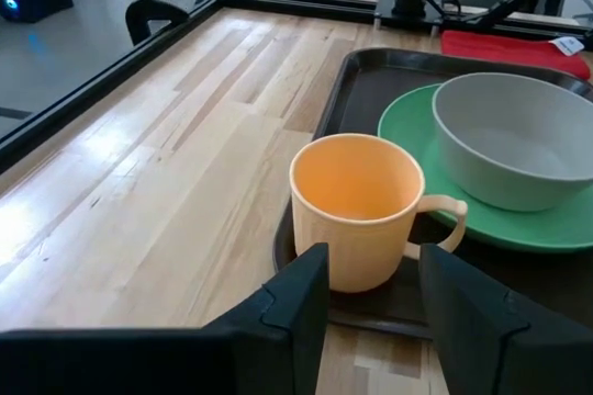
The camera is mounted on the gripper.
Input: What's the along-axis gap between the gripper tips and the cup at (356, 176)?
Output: 165 millimetres.
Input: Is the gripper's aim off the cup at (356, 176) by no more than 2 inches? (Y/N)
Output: Y.
